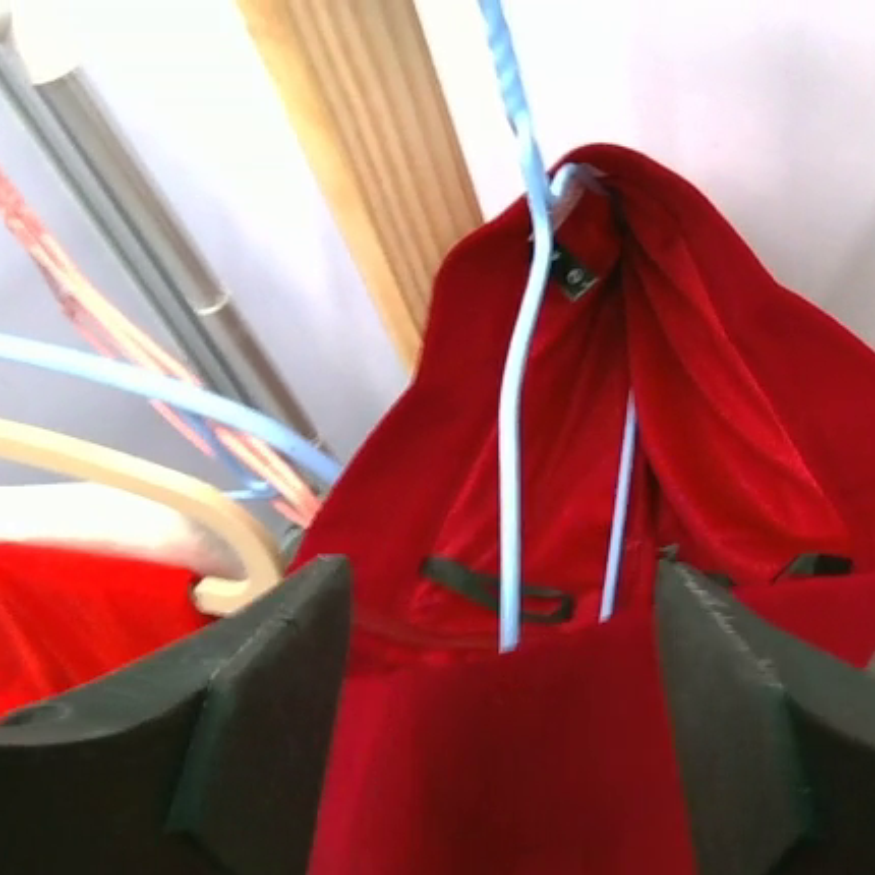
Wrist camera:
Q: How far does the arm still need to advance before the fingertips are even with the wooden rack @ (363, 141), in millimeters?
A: 125 mm
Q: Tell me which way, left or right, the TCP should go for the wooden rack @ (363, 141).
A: left
